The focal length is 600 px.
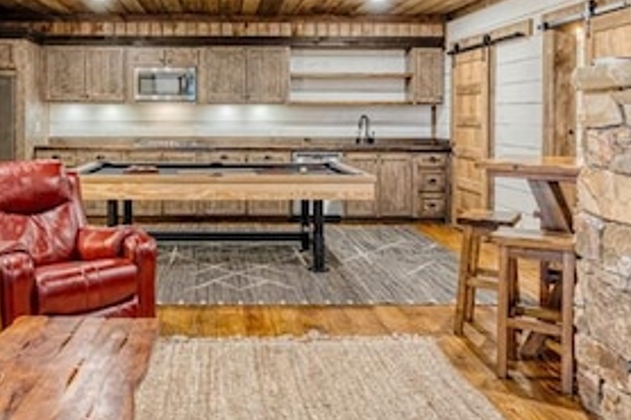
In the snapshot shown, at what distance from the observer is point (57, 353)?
209cm

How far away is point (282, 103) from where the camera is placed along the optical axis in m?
7.42

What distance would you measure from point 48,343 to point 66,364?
0.74 ft

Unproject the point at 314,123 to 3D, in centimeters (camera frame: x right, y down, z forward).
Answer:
(-5, -115, 772)

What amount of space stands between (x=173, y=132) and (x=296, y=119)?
159 centimetres

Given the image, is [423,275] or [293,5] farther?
[293,5]

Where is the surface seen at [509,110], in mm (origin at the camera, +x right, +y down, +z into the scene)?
(1881, -1040, 6187)

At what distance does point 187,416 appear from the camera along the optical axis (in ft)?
8.86

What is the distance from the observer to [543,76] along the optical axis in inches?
215

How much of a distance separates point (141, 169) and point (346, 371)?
2.94 m

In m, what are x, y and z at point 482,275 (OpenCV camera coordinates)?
(0.94, 0.35, 3.77)

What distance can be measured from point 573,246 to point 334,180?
203 cm

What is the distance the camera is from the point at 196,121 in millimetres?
7469

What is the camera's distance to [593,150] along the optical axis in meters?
2.87

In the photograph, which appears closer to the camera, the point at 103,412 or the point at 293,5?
the point at 103,412

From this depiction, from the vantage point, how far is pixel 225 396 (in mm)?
2909

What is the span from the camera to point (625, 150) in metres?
2.62

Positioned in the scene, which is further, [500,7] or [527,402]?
[500,7]

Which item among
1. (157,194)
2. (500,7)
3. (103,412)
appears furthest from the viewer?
(500,7)

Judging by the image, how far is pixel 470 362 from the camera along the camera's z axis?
3512 millimetres

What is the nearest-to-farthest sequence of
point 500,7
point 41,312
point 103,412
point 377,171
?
1. point 103,412
2. point 41,312
3. point 500,7
4. point 377,171

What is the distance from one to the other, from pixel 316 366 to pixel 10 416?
1863mm

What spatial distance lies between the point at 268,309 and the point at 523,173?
186 cm
